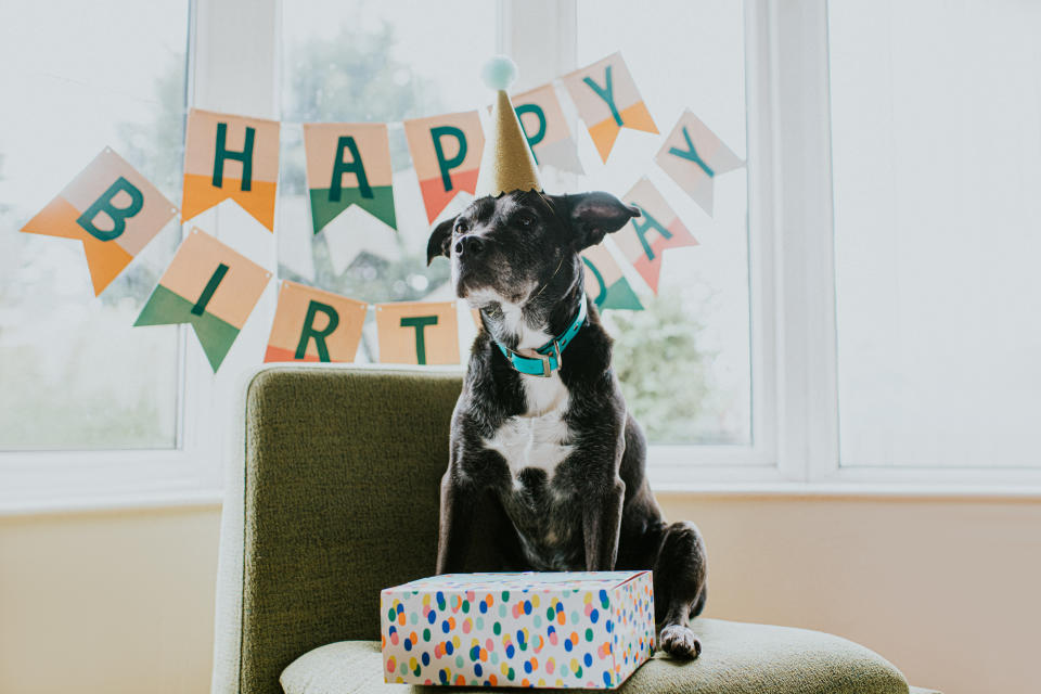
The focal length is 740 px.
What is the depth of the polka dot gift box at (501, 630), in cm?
81.9
